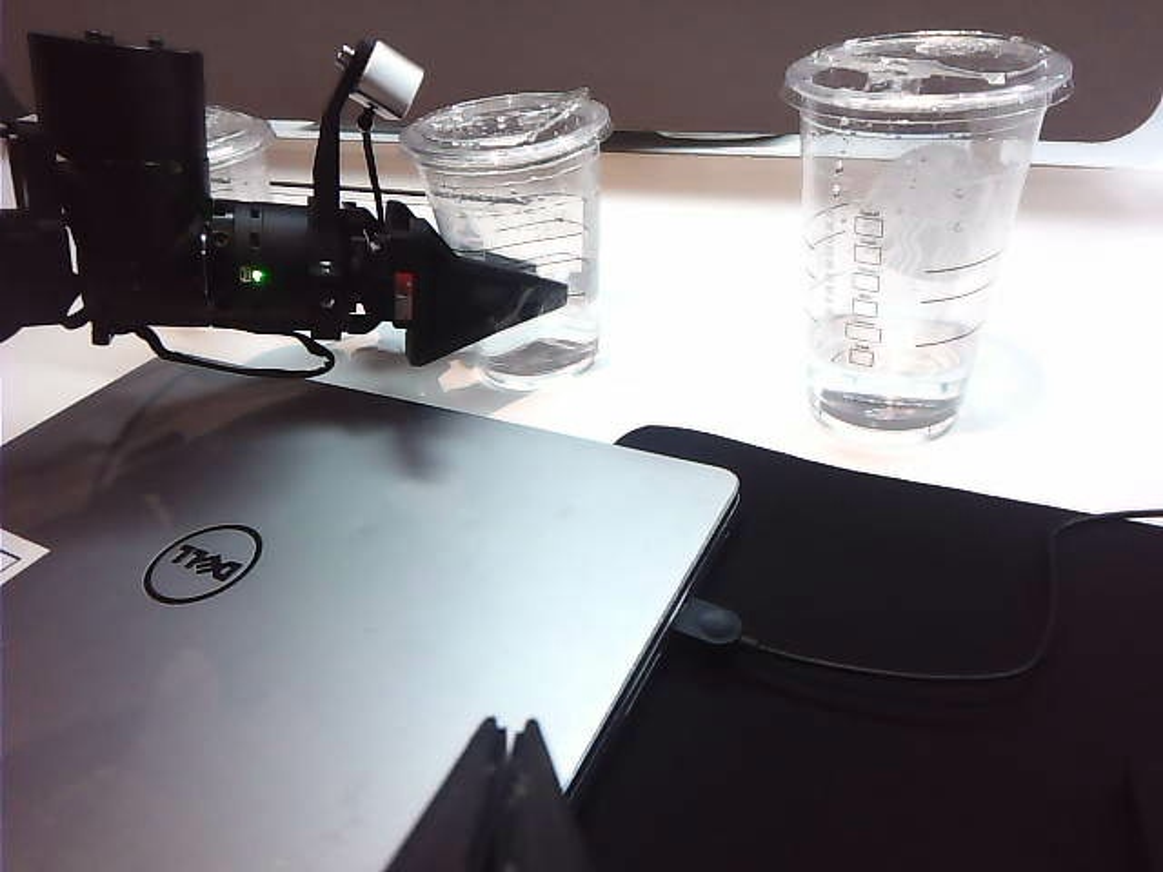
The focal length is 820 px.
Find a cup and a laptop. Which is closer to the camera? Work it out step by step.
Cup: at (506, 164), depth ≈ 34.6 cm
Laptop: at (277, 591), depth ≈ 28.1 cm
Compare the depths: 28.1 < 34.6
Closer to the camera: laptop
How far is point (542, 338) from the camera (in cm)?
41.3
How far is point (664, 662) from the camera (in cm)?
25.6
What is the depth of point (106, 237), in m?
0.312
